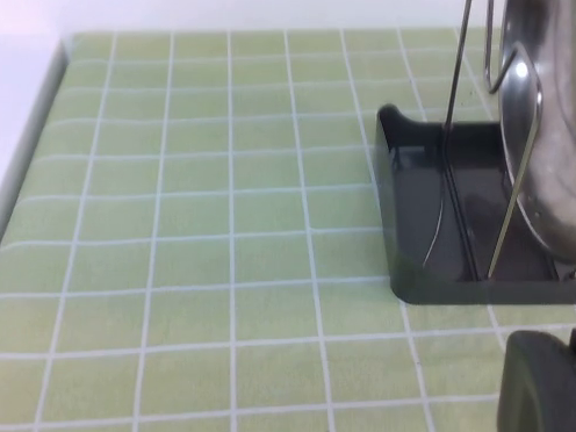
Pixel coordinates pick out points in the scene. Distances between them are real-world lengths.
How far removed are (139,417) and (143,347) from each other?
42mm

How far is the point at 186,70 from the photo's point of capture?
1.887 ft

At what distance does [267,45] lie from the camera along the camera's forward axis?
597 mm

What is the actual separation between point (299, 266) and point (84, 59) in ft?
0.946

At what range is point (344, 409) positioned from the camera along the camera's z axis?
0.359 m

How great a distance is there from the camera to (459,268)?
424 millimetres

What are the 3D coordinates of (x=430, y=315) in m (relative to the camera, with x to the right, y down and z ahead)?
(0.081, 0.056, 0.399)

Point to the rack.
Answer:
(429,266)

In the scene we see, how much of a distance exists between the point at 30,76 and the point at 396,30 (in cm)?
31.1

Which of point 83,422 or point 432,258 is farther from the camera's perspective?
point 432,258

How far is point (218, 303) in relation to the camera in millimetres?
407

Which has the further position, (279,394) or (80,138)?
(80,138)

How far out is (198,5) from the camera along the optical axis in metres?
0.599

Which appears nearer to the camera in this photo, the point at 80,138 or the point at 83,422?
the point at 83,422

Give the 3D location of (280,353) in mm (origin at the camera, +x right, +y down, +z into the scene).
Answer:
(-4, 75, 382)

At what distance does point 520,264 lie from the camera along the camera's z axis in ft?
1.401

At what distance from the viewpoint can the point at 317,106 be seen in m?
0.539

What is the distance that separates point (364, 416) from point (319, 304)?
0.073m
